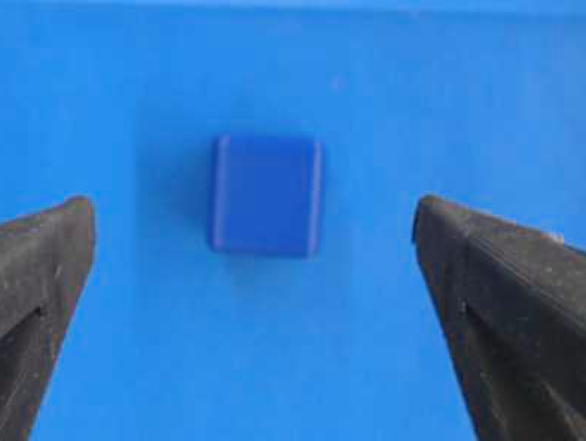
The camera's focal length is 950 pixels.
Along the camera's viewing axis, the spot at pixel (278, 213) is 31 cm out.
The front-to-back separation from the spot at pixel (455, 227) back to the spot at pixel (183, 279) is 21 cm.
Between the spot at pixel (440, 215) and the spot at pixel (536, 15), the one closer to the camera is the spot at pixel (440, 215).
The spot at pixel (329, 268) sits 35 cm from the camera.
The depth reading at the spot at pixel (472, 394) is 14 cm.
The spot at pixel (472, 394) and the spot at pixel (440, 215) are 3 cm apart.
